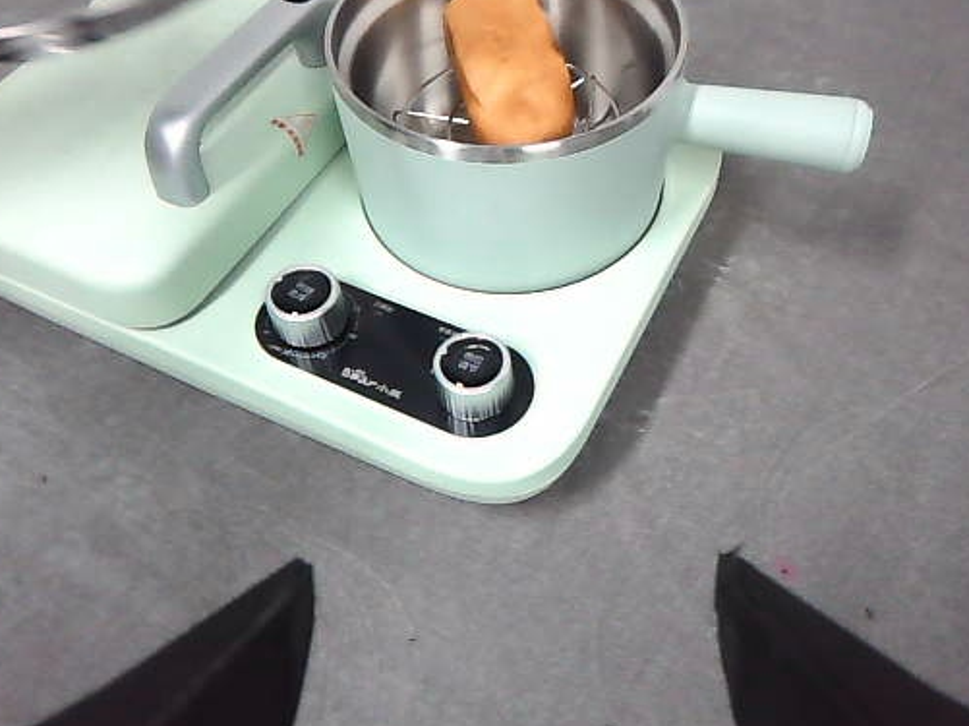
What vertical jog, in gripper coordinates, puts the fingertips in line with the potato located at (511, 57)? 64 millimetres up
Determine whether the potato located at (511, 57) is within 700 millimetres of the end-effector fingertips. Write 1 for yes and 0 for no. 1
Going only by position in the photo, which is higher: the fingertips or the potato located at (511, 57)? the potato located at (511, 57)
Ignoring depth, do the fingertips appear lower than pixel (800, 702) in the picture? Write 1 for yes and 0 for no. 0
